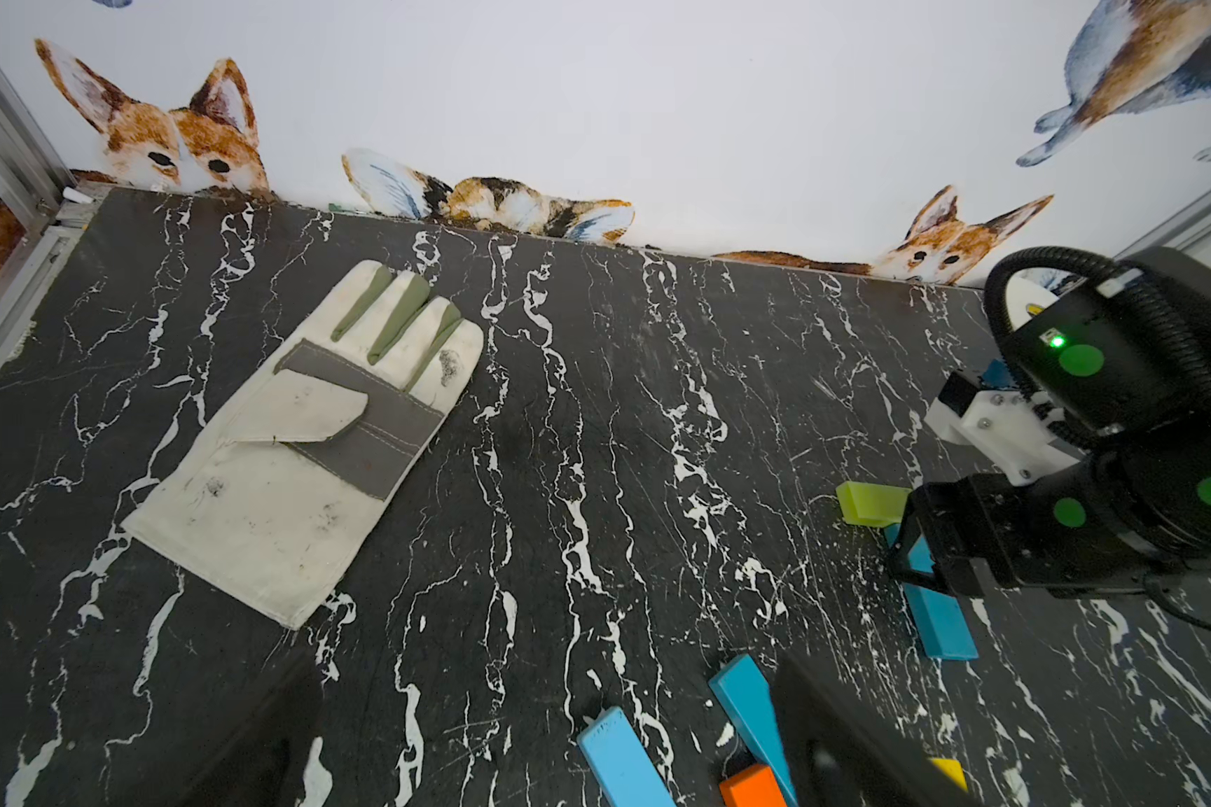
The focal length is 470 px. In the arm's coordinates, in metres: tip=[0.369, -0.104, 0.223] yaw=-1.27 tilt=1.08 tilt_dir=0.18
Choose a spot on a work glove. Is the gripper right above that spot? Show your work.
Work glove: at (270, 502)
Going straight down, the gripper lands at: (469, 722)
Offset right in the image ≈ -0.136 m
Offset up in the image ≈ 0.109 m
Image right, in the arm's axes = (cos(yaw), sin(yaw)) = (cos(-1.27), sin(-1.27)) = (0.296, -0.955)
Image up, in the arm's axes = (-sin(yaw), cos(yaw)) = (0.955, 0.296)
Move = offset right × image right + offset up × image up = -0.136 × (0.296, -0.955) + 0.109 × (0.955, 0.296) = (0.064, 0.162) m
New position = tip + move = (0.369, -0.104) + (0.064, 0.162) = (0.433, 0.058) m
Length of the move = √(0.064² + 0.162²) = 0.174 m
Lined up (within 0.02 m)? 0.174 ≥ 0.02, so no
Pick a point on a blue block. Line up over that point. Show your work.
Blue block: at (644, 806)
Going straight down, the gripper lands at: (469, 722)
Offset right in the image ≈ 0.094 m
Offset up in the image ≈ -0.035 m
Image right, in the arm's axes = (cos(yaw), sin(yaw)) = (cos(-1.27), sin(-1.27)) = (0.296, -0.955)
Image up, in the arm's axes = (-sin(yaw), cos(yaw)) = (0.955, 0.296)
Move = offset right × image right + offset up × image up = 0.094 × (0.296, -0.955) + (-0.035) × (0.955, 0.296) = (-0.006, -0.100) m
New position = tip + move = (0.369, -0.104) + (-0.006, -0.100) = (0.363, -0.204) m
Length of the move = √((-0.006)² + (-0.100)²) = 0.100 m
Lined up already (within 0.02 m)? 0.100 ≥ 0.02, so no
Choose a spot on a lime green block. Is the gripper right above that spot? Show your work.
Lime green block: at (873, 502)
Going straight down, the gripper lands at: (469, 722)
Offset right in the image ≈ 0.306 m
Offset up in the image ≈ 0.141 m
Image right, in the arm's axes = (cos(yaw), sin(yaw)) = (cos(-1.27), sin(-1.27)) = (0.296, -0.955)
Image up, in the arm's axes = (-sin(yaw), cos(yaw)) = (0.955, 0.296)
Move = offset right × image right + offset up × image up = 0.306 × (0.296, -0.955) + 0.141 × (0.955, 0.296) = (0.225, -0.250) m
New position = tip + move = (0.369, -0.104) + (0.225, -0.250) = (0.594, -0.354) m
Length of the move = √(0.225² + (-0.250)²) = 0.336 m
Lined up (within 0.02 m)? 0.336 ≥ 0.02, so no
